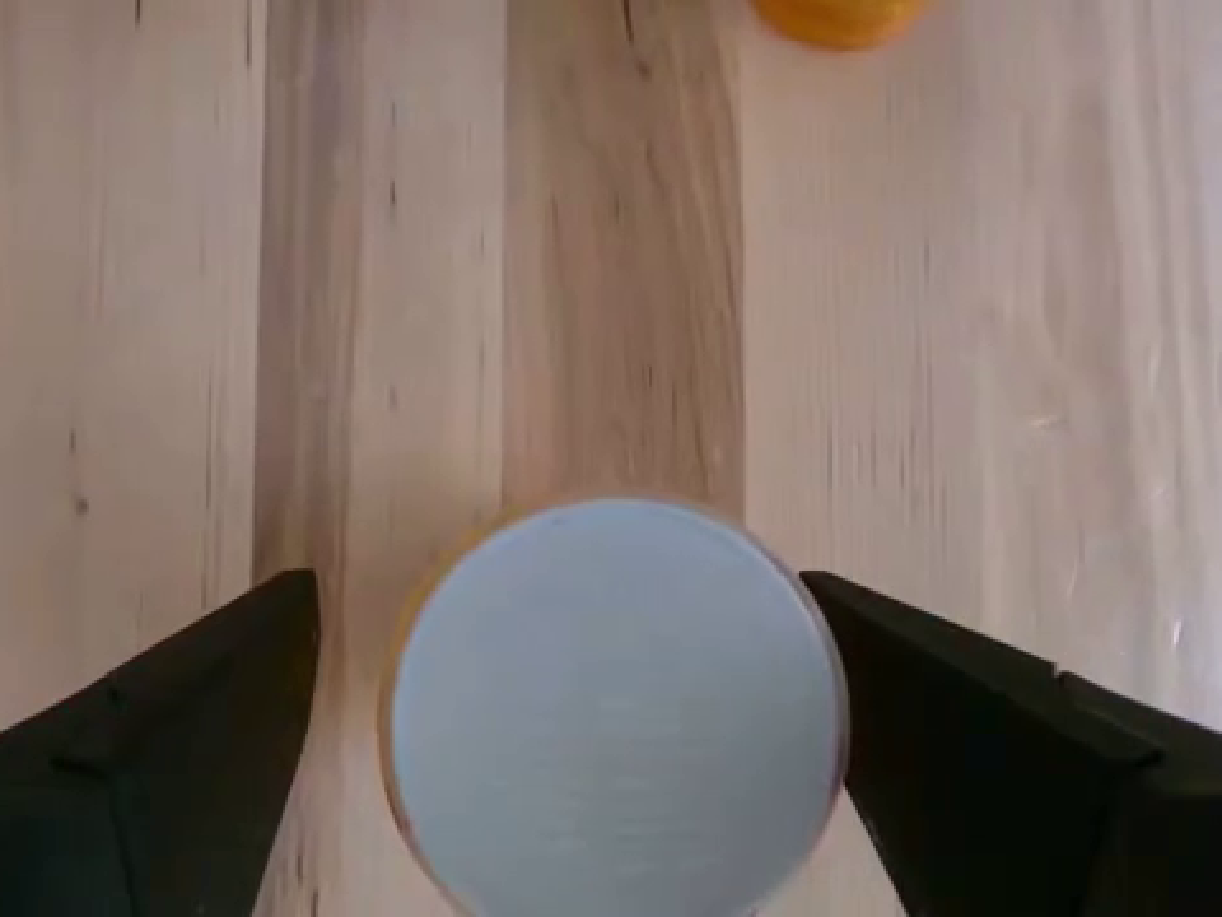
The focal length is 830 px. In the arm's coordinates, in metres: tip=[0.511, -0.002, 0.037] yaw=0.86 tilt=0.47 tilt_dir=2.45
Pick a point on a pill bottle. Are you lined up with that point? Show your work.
Pill bottle: at (617, 701)
Going straight down, the gripper lands at: (571, 600)
Error right in the picture ≈ 0.002 m
Error up in the picture ≈ -0.009 m
Picture right, in the arm's axes = (cos(yaw), sin(yaw)) = (cos(0.86), sin(0.86)) = (0.652, 0.758)
Picture up, in the arm's axes = (-sin(yaw), cos(yaw)) = (-0.758, 0.652)
Move = error right · picture right + error up · picture up = 0.002 · (0.652, 0.758) + (-0.009) · (-0.758, 0.652) = (0.008, -0.004) m
Target = tip + move = (0.511, -0.002) + (0.008, -0.004) = (0.519, -0.006) m
Length of the move = √(0.008² + (-0.004)²) = 0.009 m
Lined up (within 0.02 m)? 0.009 < 0.02, so yes
